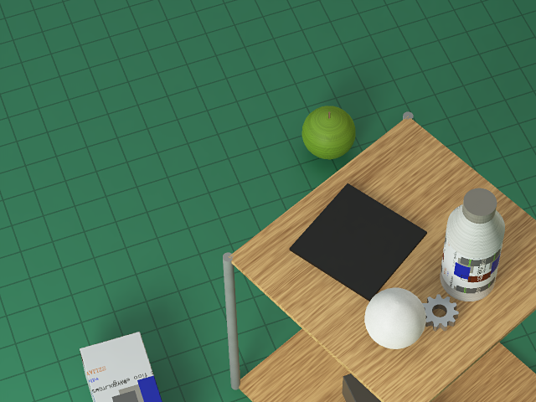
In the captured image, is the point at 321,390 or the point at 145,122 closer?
the point at 321,390

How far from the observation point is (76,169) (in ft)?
6.646

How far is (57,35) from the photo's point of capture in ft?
7.026

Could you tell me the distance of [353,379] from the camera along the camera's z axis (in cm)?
181.1

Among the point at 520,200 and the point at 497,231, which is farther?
the point at 520,200

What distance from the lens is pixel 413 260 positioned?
5.364 feet

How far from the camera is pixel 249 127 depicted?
6.749 ft

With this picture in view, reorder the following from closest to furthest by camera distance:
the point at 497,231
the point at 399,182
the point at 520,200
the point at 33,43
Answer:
the point at 497,231, the point at 399,182, the point at 520,200, the point at 33,43

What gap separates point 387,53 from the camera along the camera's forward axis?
2.119 m

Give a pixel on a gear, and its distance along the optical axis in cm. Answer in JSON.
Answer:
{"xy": [443, 306], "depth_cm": 159.8}

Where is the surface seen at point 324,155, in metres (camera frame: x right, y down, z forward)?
(0.067, -0.054, 2.000)

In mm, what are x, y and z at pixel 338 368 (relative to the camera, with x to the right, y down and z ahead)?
(78, 185, 1865)

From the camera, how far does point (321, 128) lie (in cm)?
198.6

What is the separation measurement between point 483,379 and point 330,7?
56.1cm

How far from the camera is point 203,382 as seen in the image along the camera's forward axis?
186.4 cm

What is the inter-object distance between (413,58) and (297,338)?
16.88 inches

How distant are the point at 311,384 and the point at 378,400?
9.1 centimetres

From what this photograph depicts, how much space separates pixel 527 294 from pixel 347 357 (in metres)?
0.186

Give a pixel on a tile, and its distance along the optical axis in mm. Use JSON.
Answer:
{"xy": [358, 241], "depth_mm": 1643}
